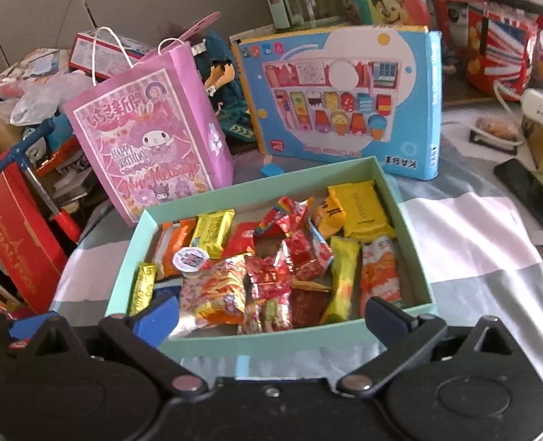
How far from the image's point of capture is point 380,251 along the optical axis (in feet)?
1.081

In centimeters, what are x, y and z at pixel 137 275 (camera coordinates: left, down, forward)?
(20.7, 8.3, 40.8)

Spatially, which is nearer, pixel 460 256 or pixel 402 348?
pixel 402 348

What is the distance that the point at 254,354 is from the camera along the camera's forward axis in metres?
0.296

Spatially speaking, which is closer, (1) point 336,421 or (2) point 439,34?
(1) point 336,421

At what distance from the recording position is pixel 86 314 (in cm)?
40.8

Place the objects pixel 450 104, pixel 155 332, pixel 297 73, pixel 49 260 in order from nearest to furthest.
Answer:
pixel 155 332 < pixel 297 73 < pixel 450 104 < pixel 49 260

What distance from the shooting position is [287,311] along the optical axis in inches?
11.70

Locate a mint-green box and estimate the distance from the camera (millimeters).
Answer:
(260, 341), 263 millimeters

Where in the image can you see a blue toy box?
(342, 97)

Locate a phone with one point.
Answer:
(532, 194)

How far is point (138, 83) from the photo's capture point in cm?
34.7

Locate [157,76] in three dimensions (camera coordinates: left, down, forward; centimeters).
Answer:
(15.6, -19.9, 34.1)

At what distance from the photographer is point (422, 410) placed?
1.63 inches

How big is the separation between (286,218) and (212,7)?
0.792 metres

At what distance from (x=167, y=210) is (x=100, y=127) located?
7.24 inches

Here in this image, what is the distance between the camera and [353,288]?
31.6 cm

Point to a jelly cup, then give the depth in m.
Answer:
[190,260], 0.381 m

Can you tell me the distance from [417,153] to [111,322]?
1.430ft

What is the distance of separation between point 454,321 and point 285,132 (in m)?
0.418

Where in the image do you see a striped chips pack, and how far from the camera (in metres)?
[221, 295], 0.304 metres

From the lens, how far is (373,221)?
0.353 metres

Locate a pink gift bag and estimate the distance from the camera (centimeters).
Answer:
[151, 144], 41.8 centimeters
